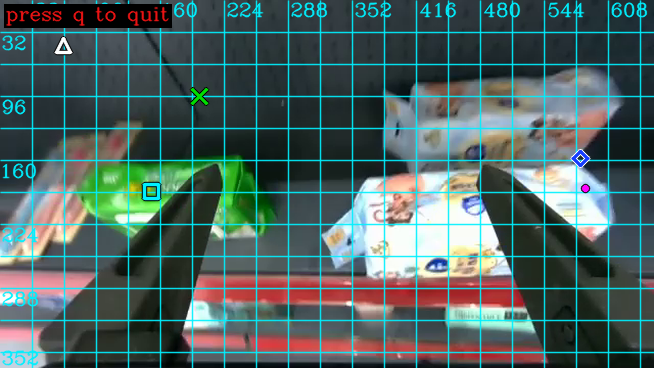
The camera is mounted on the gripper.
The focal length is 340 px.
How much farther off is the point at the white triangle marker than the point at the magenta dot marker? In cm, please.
20.7cm
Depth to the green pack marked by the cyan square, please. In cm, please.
36.4cm
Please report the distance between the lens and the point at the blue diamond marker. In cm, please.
43.1cm
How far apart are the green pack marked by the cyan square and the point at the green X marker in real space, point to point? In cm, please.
24.5cm
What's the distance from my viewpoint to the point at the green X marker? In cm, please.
55.2cm
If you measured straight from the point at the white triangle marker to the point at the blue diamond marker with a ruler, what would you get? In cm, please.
75.1cm
